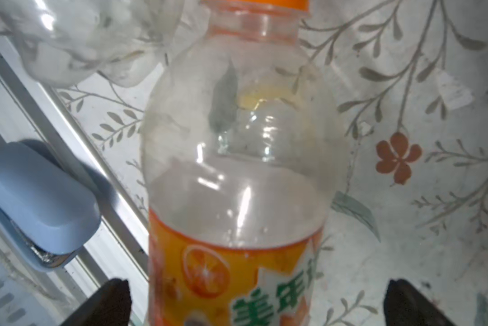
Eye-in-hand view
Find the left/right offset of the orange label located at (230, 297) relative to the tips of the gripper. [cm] Left 0.7 centimetres
